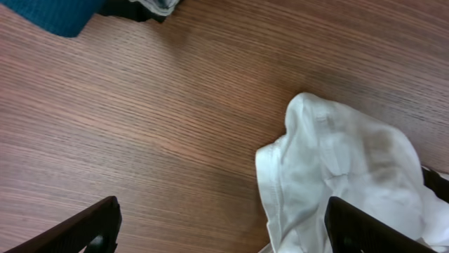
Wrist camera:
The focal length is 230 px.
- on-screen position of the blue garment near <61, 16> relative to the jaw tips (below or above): above
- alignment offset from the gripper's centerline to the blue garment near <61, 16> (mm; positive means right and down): (-57, -72)
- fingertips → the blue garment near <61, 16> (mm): 94
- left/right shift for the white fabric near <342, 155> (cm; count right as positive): +9
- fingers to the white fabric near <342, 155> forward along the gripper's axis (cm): 7
